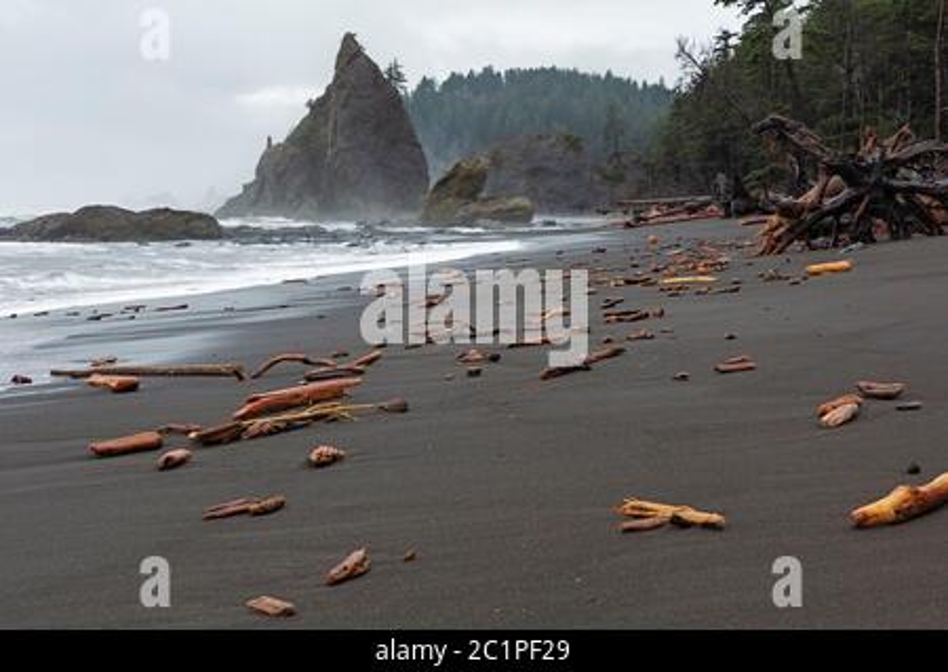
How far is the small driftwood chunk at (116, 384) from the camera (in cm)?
577.3
